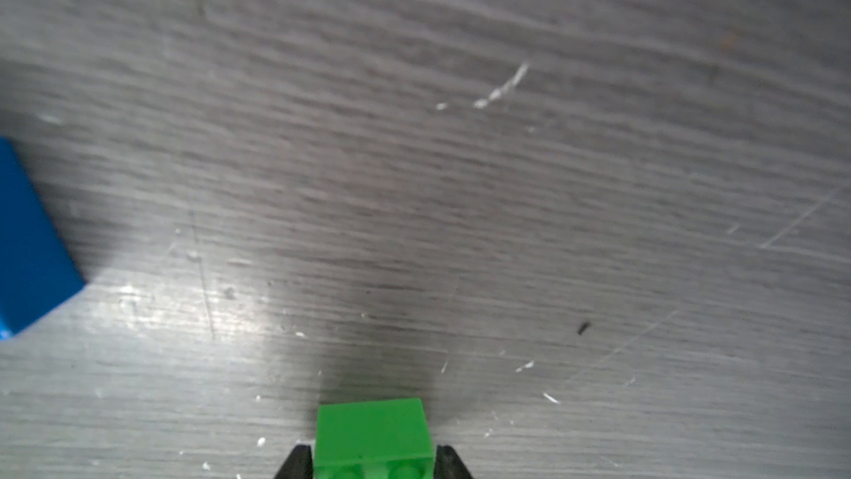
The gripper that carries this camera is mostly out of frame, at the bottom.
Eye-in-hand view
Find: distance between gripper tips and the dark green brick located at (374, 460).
0.4 inches away.
